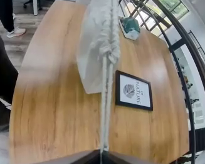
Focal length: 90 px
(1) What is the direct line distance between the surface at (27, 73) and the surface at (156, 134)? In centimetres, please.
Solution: They're about 59.4 cm apart.
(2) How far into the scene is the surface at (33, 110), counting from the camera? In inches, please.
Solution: Somewhere near 9.4 in.
